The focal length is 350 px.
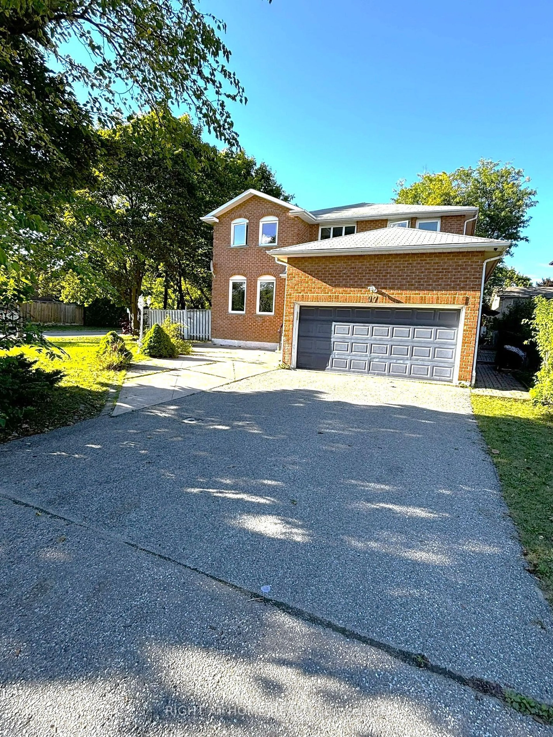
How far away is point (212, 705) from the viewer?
1.59m

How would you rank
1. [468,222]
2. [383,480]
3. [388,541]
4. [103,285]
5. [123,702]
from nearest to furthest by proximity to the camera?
[123,702], [388,541], [383,480], [103,285], [468,222]

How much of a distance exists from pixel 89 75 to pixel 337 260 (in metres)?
7.08

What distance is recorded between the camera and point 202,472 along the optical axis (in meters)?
4.09

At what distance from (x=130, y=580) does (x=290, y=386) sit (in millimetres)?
6960

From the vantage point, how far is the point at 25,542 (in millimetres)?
2705

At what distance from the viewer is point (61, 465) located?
13.5ft

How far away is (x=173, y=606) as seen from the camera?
7.04 ft

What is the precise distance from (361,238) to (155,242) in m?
11.4

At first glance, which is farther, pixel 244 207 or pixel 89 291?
pixel 244 207

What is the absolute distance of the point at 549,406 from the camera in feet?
23.8

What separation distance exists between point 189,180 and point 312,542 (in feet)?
66.6

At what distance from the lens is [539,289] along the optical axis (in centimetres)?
2262

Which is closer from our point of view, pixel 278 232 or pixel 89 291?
pixel 89 291

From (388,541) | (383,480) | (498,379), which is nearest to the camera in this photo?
(388,541)

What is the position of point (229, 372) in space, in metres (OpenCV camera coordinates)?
(-1.41, 0.12, 10.58)

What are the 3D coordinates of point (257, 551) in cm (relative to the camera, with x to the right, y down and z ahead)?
(-15, 142, 272)

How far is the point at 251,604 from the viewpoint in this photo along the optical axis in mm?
2193

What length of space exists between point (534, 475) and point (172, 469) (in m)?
4.36

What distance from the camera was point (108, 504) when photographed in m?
3.32

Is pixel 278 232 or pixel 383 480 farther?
pixel 278 232

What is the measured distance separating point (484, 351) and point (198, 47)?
65.8ft

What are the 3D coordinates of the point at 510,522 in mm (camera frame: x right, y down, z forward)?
(2177, 1432, 3270)
